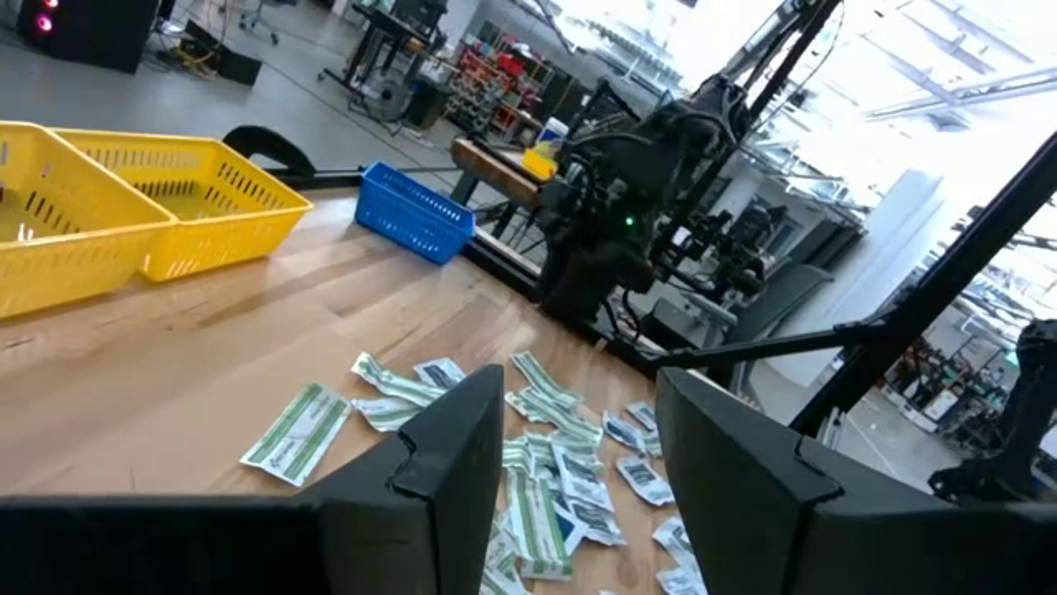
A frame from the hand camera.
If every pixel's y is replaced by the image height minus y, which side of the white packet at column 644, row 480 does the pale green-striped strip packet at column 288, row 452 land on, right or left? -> Left.
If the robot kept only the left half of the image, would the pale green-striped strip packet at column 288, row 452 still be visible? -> Yes.
